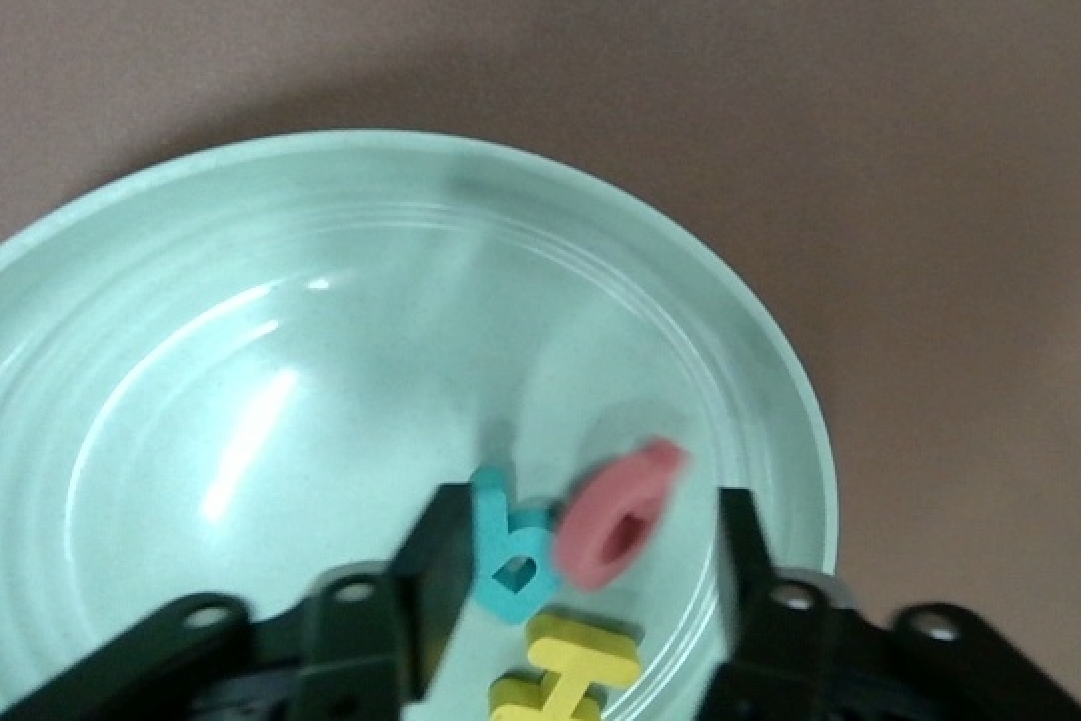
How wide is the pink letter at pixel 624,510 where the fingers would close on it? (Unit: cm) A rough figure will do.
about 2 centimeters
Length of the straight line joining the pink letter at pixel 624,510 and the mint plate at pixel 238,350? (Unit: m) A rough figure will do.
about 0.09 meters
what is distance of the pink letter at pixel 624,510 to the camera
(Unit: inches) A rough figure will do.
about 7 inches
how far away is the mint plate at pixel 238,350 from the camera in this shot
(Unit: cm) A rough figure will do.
about 16 centimeters
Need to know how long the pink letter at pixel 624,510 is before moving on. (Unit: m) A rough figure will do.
about 0.04 meters
